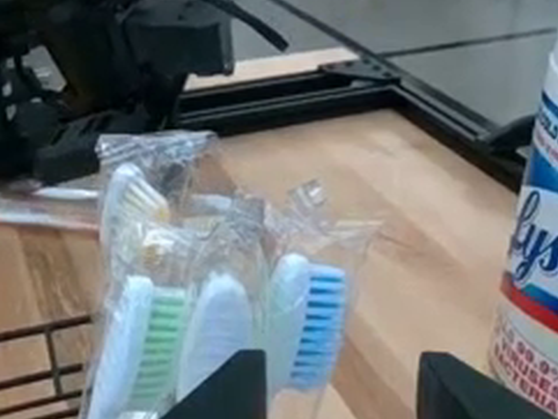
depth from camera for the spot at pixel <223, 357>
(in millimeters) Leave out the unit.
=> 147
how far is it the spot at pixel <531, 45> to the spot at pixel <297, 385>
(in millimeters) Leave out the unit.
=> 3804
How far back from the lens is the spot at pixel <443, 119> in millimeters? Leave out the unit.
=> 666
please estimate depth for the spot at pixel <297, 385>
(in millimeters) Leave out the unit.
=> 159
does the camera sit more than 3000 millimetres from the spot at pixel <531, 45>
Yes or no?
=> yes
